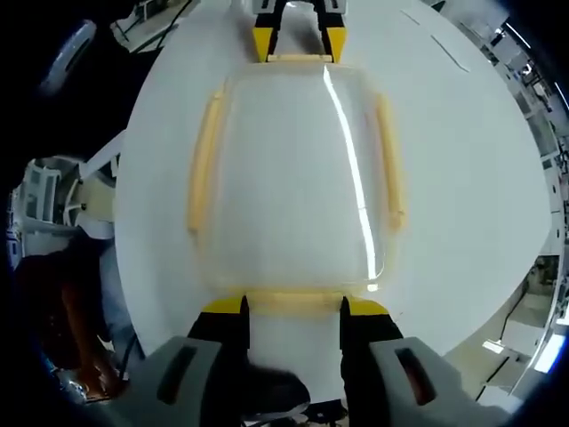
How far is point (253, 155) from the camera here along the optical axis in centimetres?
13.2

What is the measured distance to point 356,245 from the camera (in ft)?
0.415

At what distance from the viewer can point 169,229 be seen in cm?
12.6

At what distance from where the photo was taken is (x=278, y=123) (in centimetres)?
13.4

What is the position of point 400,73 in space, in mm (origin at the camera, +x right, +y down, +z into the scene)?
(130, -178, 152)

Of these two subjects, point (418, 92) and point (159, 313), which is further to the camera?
point (418, 92)

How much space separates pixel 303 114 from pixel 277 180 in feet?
0.199

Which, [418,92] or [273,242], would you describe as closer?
[273,242]

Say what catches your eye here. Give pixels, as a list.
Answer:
- round white table (462,179)

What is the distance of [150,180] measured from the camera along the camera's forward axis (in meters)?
0.130

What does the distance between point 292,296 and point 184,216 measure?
0.101 m

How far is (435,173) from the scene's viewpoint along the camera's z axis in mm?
137

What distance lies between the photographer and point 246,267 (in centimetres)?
12.3

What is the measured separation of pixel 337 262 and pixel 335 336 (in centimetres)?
6.0

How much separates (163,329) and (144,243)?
0.081 metres

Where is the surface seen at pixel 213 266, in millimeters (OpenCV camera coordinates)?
(-58, 36, 123)

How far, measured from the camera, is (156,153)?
5.25 inches
